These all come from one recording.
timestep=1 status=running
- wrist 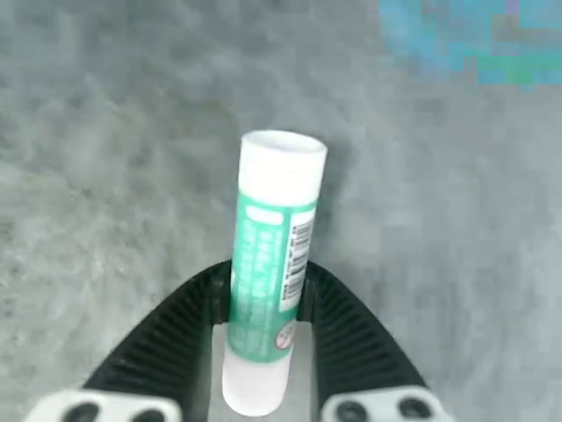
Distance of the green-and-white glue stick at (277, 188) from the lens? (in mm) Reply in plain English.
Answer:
The depth at the green-and-white glue stick at (277, 188) is 96 millimetres.
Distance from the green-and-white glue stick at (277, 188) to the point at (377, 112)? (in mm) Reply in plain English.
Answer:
The estimated distance from the green-and-white glue stick at (277, 188) to the point at (377, 112) is 36 millimetres.
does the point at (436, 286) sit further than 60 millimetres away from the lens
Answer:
Yes
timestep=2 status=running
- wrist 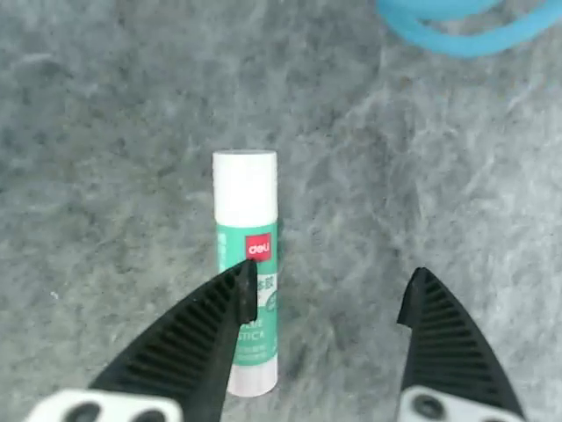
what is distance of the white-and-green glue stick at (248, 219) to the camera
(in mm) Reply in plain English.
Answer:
The white-and-green glue stick at (248, 219) has a depth from the camera of 125 millimetres.
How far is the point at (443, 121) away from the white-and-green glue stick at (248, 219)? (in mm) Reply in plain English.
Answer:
The actual distance between the point at (443, 121) and the white-and-green glue stick at (248, 219) is close to 79 millimetres.
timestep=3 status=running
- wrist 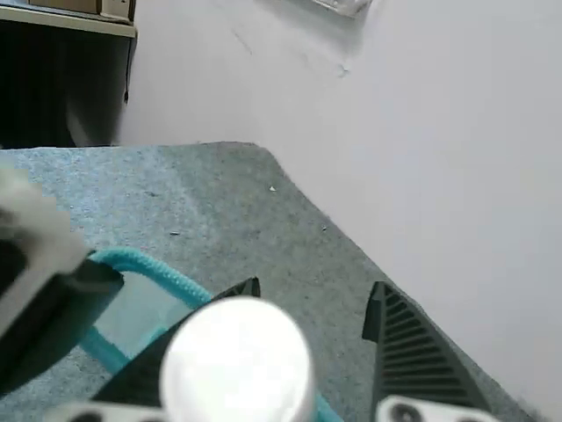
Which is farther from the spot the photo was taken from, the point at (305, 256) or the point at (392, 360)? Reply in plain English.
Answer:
Depth comparison of the point at (305, 256) and the point at (392, 360): the farther is the point at (305, 256).
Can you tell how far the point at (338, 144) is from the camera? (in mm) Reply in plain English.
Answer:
The camera sees the point at (338, 144) at a depth of 512 millimetres.
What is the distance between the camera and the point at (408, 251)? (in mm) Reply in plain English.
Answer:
The camera is separated from the point at (408, 251) by 457 millimetres.
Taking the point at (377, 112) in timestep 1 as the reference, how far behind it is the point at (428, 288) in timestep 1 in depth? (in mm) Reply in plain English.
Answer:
The additional distance from the camera to the point at (428, 288) in timestep 1, beyond the point at (377, 112) in timestep 1, is 26 millimetres.
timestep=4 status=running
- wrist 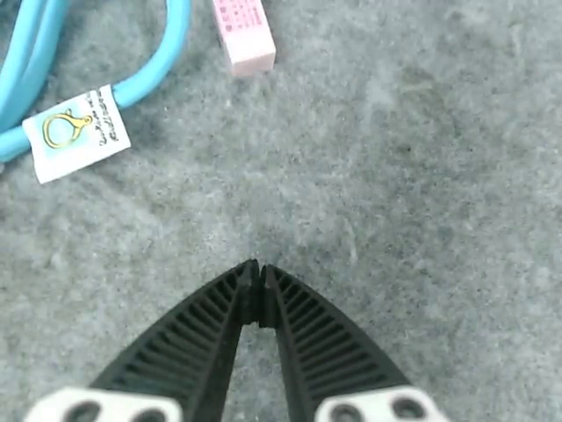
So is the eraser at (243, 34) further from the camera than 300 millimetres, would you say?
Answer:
No
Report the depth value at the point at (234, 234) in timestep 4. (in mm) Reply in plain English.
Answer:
The distance between the lens and the point at (234, 234) in timestep 4 is 137 millimetres.
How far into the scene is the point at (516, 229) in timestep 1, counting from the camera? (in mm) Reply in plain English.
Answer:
The point at (516, 229) in timestep 1 lies at roughly 127 millimetres from the camera.
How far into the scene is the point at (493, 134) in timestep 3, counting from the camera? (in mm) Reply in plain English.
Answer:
Measured from the camera, the point at (493, 134) in timestep 3 is 370 millimetres away.
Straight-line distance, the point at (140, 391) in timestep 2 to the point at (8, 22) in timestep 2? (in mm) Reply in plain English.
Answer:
The segment joining the point at (140, 391) in timestep 2 and the point at (8, 22) in timestep 2 has a length of 107 millimetres.
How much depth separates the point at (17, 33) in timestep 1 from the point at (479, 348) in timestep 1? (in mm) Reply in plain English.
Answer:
The range offset of the point at (479, 348) in timestep 1 beyond the point at (17, 33) in timestep 1 is 51 millimetres.
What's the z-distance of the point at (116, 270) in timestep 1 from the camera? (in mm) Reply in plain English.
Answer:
The depth at the point at (116, 270) in timestep 1 is 126 millimetres.
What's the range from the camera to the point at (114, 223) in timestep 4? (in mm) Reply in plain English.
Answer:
Measured from the camera, the point at (114, 223) in timestep 4 is 134 millimetres away.
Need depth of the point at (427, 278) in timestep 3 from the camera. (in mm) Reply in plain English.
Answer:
Looking through the camera, the point at (427, 278) in timestep 3 is about 445 millimetres away.
